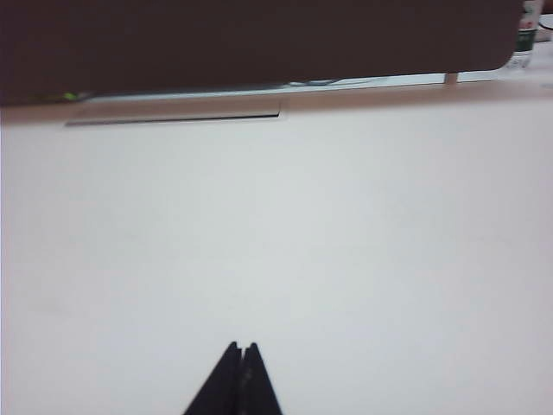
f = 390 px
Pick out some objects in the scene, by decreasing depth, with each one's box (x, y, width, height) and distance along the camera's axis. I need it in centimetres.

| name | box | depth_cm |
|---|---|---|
| dark brown panel | [0, 0, 521, 102] | 71.8 |
| plastic water bottle | [505, 0, 38, 69] | 69.6 |

